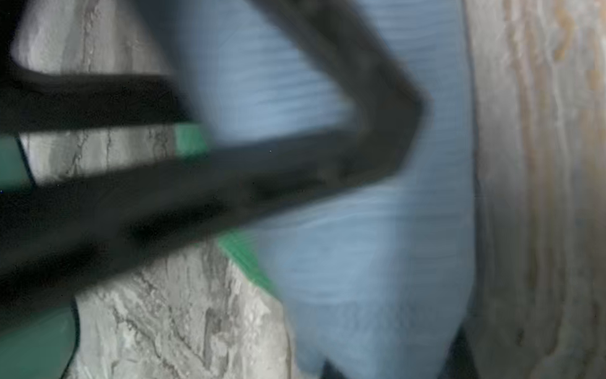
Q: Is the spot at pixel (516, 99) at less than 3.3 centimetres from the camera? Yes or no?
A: No.
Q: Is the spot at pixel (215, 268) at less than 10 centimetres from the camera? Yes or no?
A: No.
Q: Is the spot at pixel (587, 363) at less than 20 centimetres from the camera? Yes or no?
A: Yes.
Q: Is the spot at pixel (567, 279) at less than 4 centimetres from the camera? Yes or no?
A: No.
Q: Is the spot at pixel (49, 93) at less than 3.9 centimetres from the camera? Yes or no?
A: No.
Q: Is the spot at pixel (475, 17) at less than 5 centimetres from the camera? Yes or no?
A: No.
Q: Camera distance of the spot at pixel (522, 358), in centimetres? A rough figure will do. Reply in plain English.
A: In this image, the depth of the spot at pixel (522, 358) is roughly 9 centimetres.
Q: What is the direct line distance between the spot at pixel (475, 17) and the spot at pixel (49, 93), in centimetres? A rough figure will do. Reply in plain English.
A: The segment joining the spot at pixel (475, 17) and the spot at pixel (49, 93) has a length of 9 centimetres.
